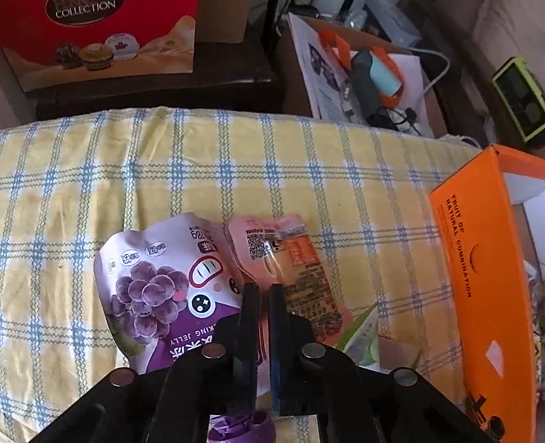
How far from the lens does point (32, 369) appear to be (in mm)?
105

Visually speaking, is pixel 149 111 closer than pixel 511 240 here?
No

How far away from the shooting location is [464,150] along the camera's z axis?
252mm

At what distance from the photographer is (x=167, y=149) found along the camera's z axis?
16.9 cm

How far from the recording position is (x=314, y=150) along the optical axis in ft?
0.649

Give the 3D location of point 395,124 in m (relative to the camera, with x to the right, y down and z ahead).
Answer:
(0.229, -0.178, 0.494)

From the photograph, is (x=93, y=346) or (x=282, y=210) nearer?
(x=93, y=346)

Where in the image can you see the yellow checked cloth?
(25, 206)

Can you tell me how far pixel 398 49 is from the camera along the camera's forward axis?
1.829ft

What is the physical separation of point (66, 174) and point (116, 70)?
0.338 m

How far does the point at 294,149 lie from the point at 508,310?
6.79 inches

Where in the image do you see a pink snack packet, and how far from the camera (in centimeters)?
(288, 263), 14.8 centimeters

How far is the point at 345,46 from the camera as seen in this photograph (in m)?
0.466

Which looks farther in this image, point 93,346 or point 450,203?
point 450,203

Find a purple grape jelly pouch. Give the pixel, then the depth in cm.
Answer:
(154,287), 12.0 cm

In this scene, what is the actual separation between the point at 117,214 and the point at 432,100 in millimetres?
673

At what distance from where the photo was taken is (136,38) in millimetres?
339

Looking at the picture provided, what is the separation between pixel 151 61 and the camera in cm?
38.8

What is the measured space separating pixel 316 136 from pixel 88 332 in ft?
0.620

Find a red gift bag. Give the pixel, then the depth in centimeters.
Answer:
(97, 19), 28.2 centimeters

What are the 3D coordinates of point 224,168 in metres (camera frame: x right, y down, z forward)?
(-0.029, -0.032, 0.176)
